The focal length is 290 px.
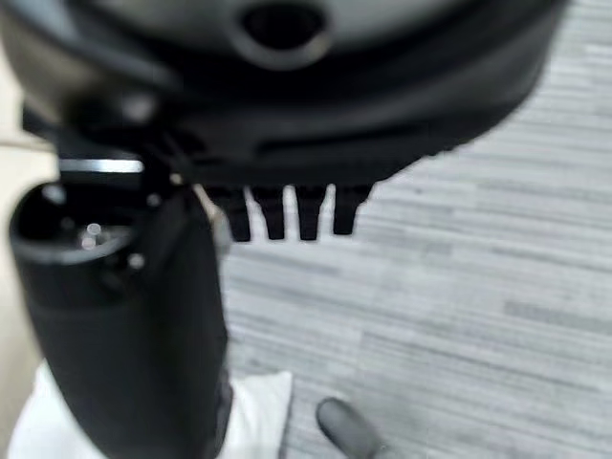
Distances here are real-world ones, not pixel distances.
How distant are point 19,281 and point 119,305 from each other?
0.021 metres

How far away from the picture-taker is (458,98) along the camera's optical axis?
5.4 centimetres

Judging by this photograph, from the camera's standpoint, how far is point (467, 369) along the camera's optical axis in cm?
51.6

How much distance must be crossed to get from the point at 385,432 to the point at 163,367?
53.7cm

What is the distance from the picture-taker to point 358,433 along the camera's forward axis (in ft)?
1.638

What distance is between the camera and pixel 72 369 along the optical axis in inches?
2.97

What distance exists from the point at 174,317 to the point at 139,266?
0.074ft

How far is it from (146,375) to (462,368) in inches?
22.69

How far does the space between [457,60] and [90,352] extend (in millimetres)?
103

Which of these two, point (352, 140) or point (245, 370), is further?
point (245, 370)

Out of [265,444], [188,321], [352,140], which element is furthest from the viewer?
[265,444]

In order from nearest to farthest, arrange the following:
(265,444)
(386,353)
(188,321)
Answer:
(188,321) → (265,444) → (386,353)

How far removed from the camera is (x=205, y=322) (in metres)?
0.101

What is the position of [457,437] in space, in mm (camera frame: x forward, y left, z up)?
(479, -254, -331)

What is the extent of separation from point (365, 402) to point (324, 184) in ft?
1.809

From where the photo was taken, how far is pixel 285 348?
583 mm

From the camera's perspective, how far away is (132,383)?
0.085 metres

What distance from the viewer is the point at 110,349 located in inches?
2.98

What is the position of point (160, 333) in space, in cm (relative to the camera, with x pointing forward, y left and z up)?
(8.3, 4.2, -2.7)

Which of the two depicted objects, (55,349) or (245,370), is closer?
(55,349)

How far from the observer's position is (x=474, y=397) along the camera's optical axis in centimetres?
49.8

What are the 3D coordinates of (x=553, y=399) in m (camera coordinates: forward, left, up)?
(0.479, -0.416, -0.269)
